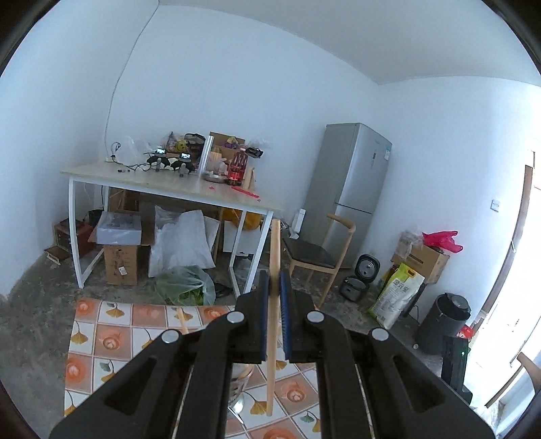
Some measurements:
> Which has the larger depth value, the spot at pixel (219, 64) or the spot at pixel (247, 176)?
The spot at pixel (219, 64)
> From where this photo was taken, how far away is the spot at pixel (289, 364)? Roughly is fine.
0.4 m
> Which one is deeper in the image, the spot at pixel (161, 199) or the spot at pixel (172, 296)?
The spot at pixel (161, 199)
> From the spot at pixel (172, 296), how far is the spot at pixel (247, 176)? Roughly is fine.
0.9 m
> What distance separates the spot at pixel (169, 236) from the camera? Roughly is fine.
1.3 m
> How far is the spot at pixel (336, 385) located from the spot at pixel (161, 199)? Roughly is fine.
2.0 m
